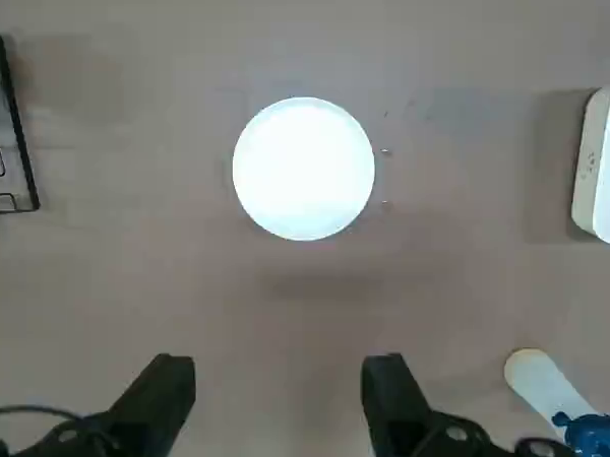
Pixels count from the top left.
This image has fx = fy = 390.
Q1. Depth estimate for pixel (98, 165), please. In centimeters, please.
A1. The range from the camera to pixel (98, 165) is 53.5 centimeters.

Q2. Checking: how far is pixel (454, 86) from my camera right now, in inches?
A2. Along the camera's viewing axis, pixel (454, 86) is 19.9 inches out.

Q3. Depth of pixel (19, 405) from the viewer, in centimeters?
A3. Pixel (19, 405) has a depth from the camera of 61.6 centimeters.

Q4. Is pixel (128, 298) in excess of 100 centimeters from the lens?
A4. No

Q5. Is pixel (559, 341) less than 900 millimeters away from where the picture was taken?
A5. Yes

